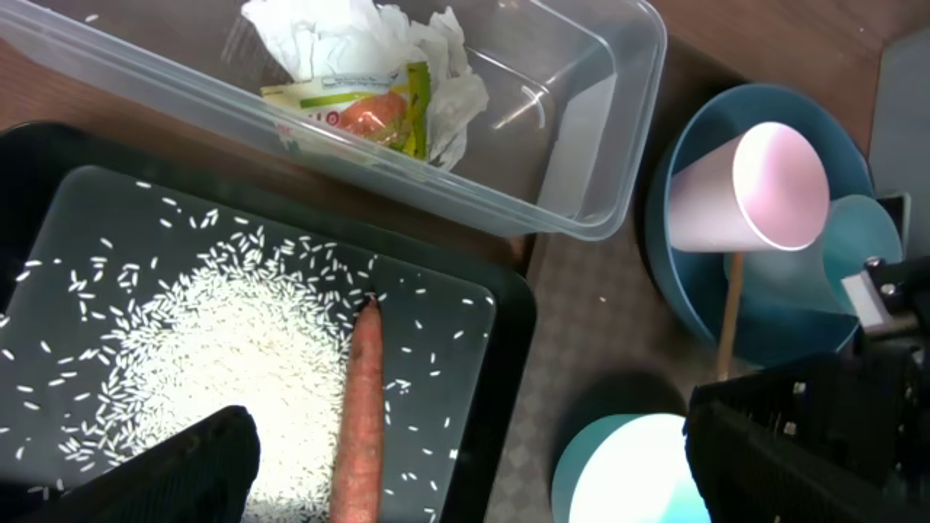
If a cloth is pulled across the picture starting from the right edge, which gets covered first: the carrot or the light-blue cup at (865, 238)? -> The light-blue cup.
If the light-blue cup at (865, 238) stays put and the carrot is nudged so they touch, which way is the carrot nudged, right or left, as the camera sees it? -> Right.
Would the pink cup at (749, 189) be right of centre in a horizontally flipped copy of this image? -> No.
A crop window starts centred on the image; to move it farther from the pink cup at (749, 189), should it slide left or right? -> Left.
